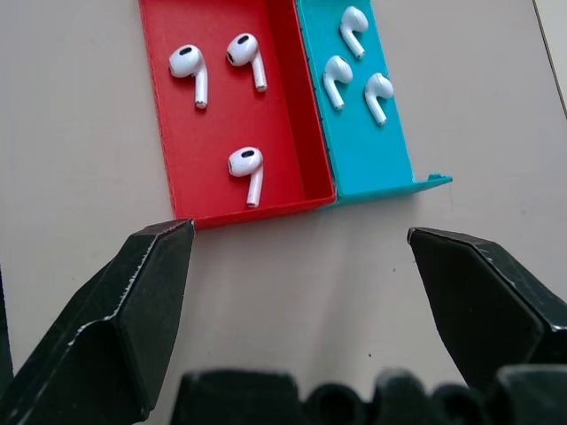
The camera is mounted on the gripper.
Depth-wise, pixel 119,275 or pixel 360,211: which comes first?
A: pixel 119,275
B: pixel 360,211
A
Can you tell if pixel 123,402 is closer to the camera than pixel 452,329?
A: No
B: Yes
B
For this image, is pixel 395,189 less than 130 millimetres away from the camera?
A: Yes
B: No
B
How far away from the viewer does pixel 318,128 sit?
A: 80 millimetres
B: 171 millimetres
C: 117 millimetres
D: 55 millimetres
B
